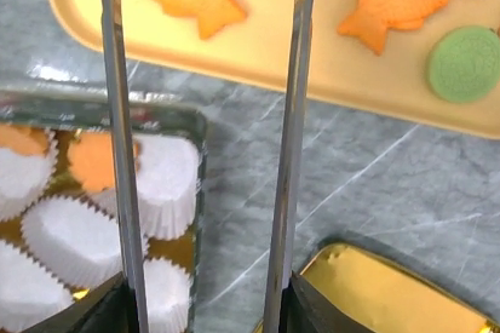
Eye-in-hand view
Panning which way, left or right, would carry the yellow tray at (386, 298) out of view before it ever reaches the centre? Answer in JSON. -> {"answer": "left"}
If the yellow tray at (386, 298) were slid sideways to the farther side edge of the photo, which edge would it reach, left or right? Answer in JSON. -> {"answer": "left"}
